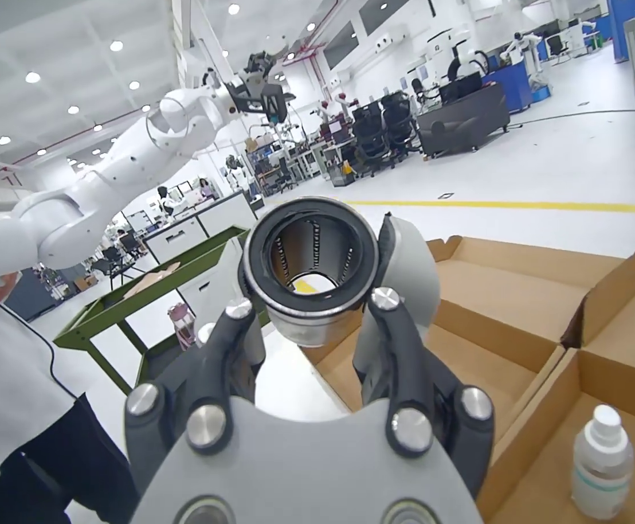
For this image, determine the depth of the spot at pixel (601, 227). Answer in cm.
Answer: 119.1 centimetres.
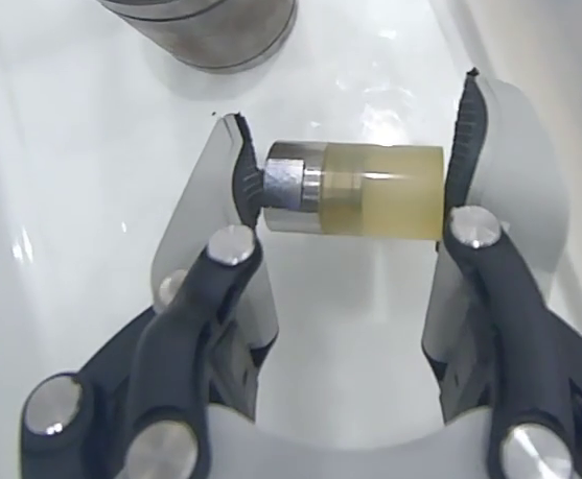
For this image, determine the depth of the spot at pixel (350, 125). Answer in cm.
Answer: 16.8 centimetres.
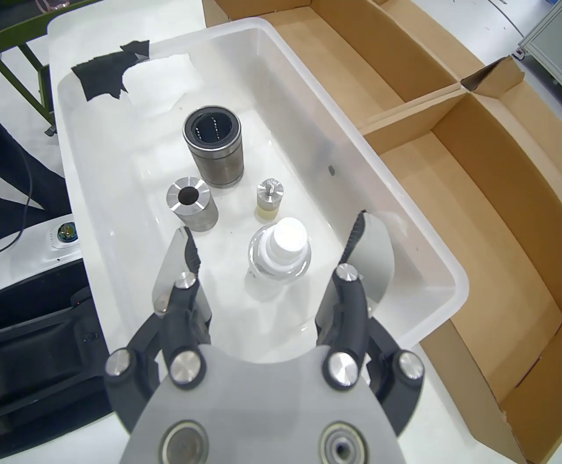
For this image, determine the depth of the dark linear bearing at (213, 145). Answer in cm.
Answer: 17.8 centimetres.
